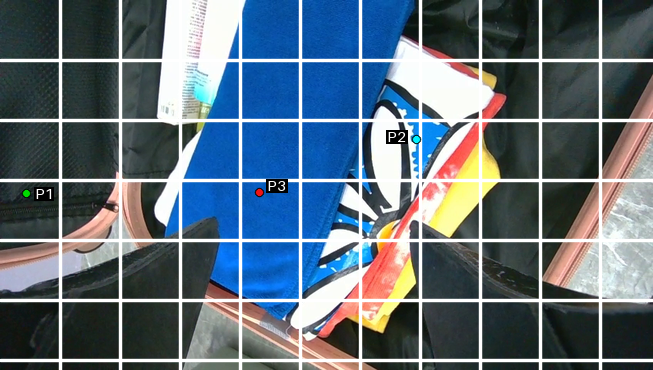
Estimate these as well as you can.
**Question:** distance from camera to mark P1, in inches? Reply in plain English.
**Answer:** Depth: 12 inches.

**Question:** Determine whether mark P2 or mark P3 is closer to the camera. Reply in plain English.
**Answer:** Should be mark P2.

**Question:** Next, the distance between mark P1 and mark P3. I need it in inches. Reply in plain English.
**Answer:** That's roughly 9 inches.

